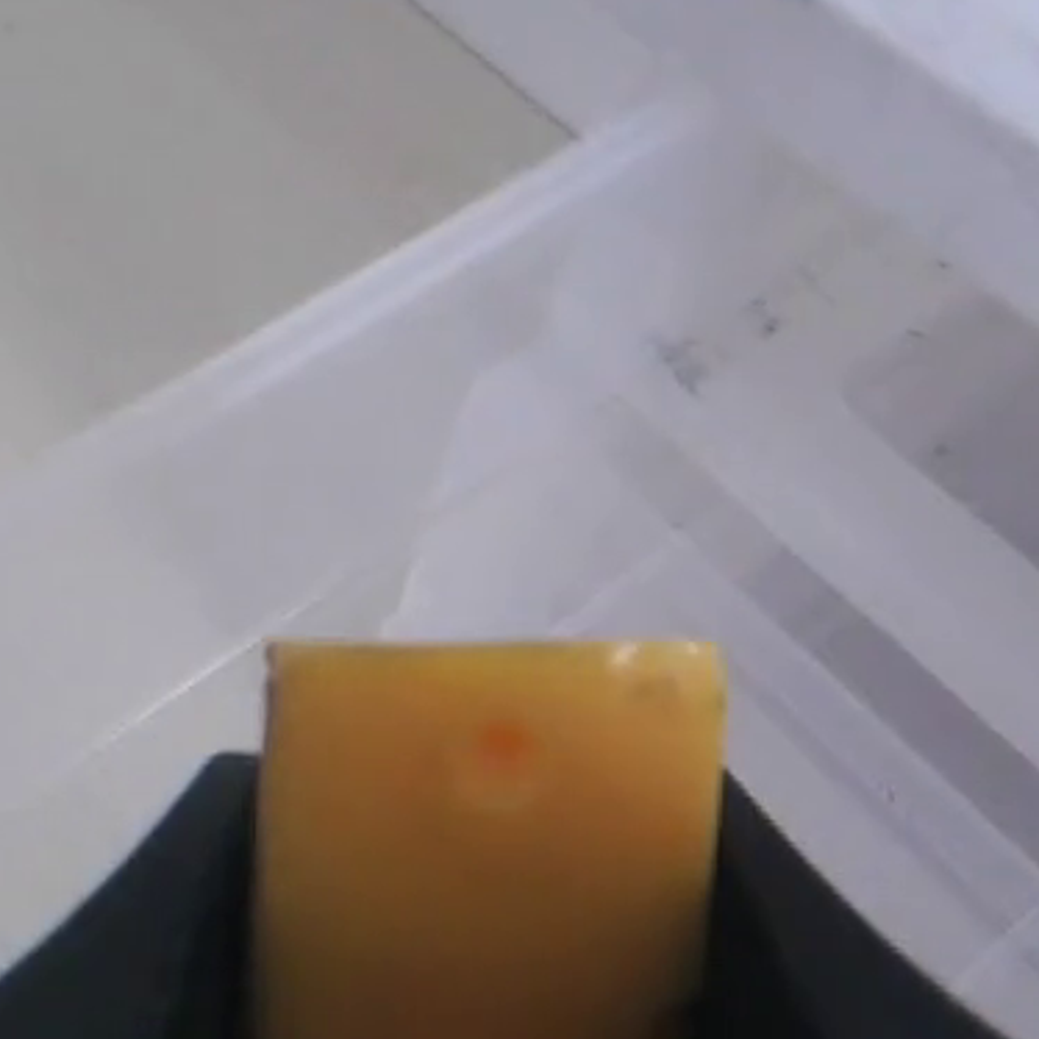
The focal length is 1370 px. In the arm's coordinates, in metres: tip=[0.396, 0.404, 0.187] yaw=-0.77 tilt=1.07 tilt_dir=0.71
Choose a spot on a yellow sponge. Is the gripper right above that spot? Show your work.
Yellow sponge: at (490, 915)
Going straight down, the gripper lands at: (473, 860)
Offset right in the picture: about -0.002 m
Offset up in the picture: about -0.011 m
Picture right, in the arm's axes = (cos(yaw), sin(yaw)) = (cos(-0.77), sin(-0.77)) = (0.718, -0.696)
Picture up, in the arm's axes = (-sin(yaw), cos(yaw)) = (0.696, 0.718)
Move = offset right * picture right + offset up * picture up = -0.002 * (0.718, -0.696) + (-0.011) * (0.696, 0.718) = (-0.009, -0.007) m
New position = tip + move = (0.396, 0.404) + (-0.009, -0.007) = (0.387, 0.397) m
Length of the move = sqrt((-0.009)^2 + (-0.007)^2) = 0.011 m
Lined up (within 0.02 m)? 0.011 < 0.02, so yes
